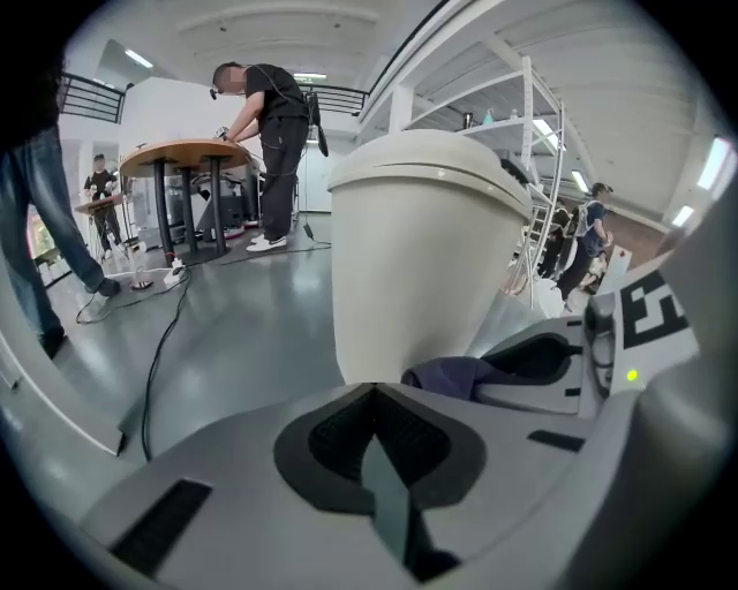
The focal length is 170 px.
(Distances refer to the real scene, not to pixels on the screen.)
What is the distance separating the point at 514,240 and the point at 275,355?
0.51 meters

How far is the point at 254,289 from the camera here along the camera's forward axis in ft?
2.22

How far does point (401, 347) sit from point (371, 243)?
117mm

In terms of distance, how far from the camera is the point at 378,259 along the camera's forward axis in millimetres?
157

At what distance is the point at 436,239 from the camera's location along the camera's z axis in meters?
0.12

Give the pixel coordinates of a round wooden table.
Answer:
(185, 151)

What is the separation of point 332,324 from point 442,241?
1.554 ft

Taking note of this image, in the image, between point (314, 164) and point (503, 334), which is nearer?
point (503, 334)

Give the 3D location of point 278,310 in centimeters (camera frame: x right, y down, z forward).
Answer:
(-32.3, 5.0, 57.0)

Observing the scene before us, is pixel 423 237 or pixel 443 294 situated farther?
pixel 443 294

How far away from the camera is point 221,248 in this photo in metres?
1.07

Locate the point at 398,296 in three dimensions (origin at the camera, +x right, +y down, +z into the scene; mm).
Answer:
(26, 0, 162)

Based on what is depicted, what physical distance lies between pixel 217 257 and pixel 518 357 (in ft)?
5.15

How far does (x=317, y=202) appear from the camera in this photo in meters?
4.91

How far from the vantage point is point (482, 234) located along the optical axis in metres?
0.12

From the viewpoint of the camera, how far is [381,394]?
0.10 m

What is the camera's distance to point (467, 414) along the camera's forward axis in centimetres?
6.1

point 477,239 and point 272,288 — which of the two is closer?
point 477,239
